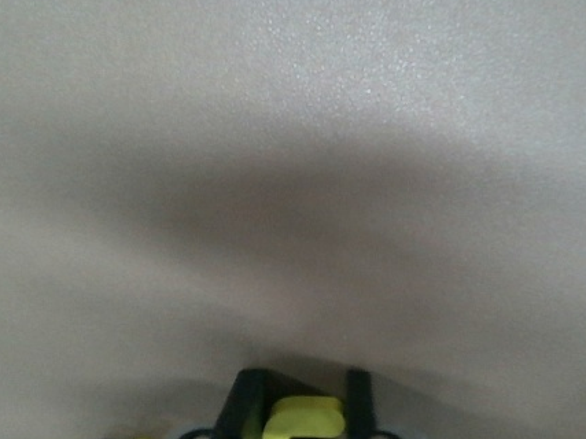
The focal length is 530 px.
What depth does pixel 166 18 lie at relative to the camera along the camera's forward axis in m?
0.14

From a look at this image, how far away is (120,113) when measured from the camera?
0.15 m

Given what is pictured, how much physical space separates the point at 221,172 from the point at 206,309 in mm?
40

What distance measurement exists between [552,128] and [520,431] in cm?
8.9

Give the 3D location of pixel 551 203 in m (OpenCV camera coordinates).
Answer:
(0.071, -0.004, 0.140)

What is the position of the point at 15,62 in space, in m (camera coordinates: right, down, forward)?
(-0.076, -0.043, 0.151)

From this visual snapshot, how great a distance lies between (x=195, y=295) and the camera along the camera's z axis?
0.515 feet

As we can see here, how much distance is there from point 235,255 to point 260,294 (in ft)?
0.04

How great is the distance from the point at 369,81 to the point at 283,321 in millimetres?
72

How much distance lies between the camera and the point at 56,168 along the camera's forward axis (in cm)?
15.5

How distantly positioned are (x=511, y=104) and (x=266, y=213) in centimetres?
7.3

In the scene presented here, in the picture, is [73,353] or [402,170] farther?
[73,353]

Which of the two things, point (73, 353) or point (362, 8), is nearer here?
point (362, 8)

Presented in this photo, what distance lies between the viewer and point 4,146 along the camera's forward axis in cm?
15.6

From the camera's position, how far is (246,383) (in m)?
0.15

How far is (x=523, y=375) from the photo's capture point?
0.15m

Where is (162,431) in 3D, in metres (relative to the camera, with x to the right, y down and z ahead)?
(-0.039, 0.065, 0.166)

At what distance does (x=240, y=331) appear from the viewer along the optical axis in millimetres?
157

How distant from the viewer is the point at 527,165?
13.9 centimetres

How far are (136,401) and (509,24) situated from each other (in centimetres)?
15.2
